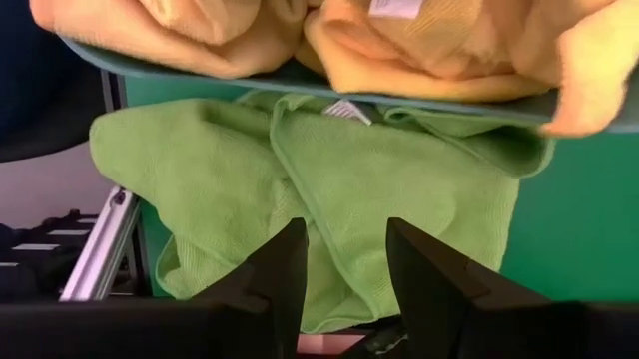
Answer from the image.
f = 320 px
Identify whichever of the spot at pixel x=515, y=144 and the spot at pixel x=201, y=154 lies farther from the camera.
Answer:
the spot at pixel x=201, y=154
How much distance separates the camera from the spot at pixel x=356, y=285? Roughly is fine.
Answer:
21 centimetres
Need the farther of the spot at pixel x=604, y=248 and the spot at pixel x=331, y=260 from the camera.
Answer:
the spot at pixel x=604, y=248
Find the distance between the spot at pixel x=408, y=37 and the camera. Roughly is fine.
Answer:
14 centimetres
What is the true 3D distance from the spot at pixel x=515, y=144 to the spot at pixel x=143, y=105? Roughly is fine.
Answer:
26 centimetres
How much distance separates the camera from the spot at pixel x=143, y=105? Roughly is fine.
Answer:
25 centimetres
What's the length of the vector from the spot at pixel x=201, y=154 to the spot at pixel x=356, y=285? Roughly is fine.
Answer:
14 centimetres
